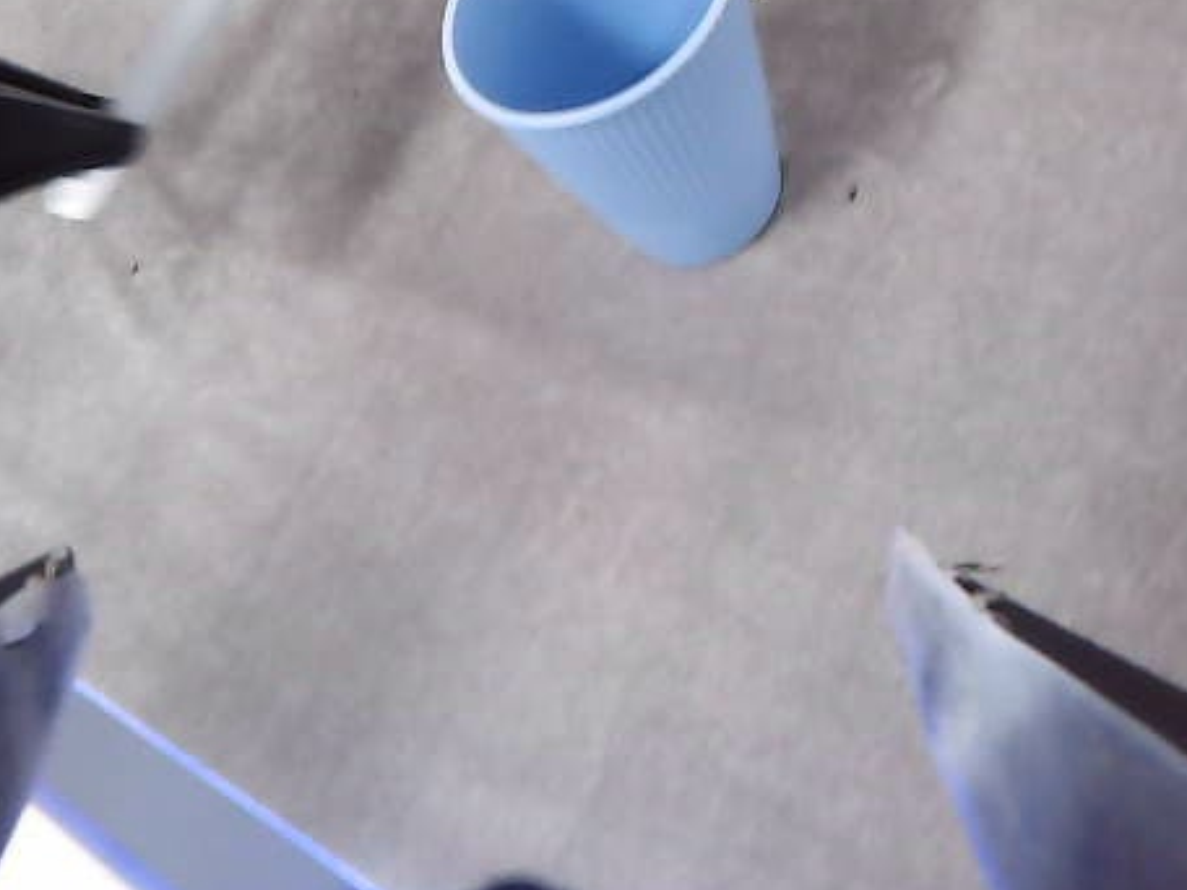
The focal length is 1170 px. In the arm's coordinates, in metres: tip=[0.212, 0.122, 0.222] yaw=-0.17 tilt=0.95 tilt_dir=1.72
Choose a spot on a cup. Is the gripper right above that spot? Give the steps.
Cup: at (597, 14)
Going straight down, the gripper lands at: (818, 828)
Gap right in the picture ≈ -0.026 m
Gap up in the picture ≈ 0.226 m
Picture right, in the arm's axes = (cos(yaw), sin(yaw)) = (cos(-0.17), sin(-0.17)) = (0.986, -0.169)
Picture up, in the arm's axes = (-sin(yaw), cos(yaw)) = (0.169, 0.986)
Move = gap right · picture right + gap up · picture up = -0.026 · (0.986, -0.169) + 0.226 · (0.169, 0.986) = (0.013, 0.227) m
New position = tip + move = (0.212, 0.122) + (0.013, 0.227) = (0.225, 0.349) m
Length of the move = √(0.013² + 0.227²) = 0.227 m
Lined up (within 0.02 m)? 0.227 ≥ 0.02, so no
